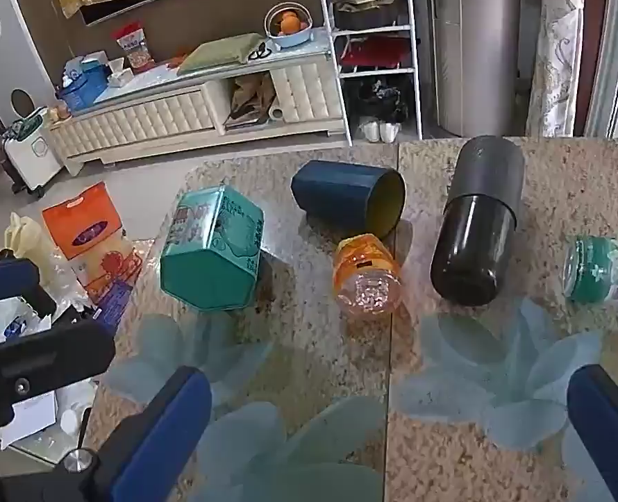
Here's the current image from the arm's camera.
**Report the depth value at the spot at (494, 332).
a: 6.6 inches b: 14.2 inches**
b: 14.2 inches

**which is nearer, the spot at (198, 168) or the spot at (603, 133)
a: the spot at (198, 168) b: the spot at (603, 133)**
a: the spot at (198, 168)

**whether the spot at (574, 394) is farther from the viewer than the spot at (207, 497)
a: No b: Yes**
a: No

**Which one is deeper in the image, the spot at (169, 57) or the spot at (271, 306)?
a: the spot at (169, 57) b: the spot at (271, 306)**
a: the spot at (169, 57)

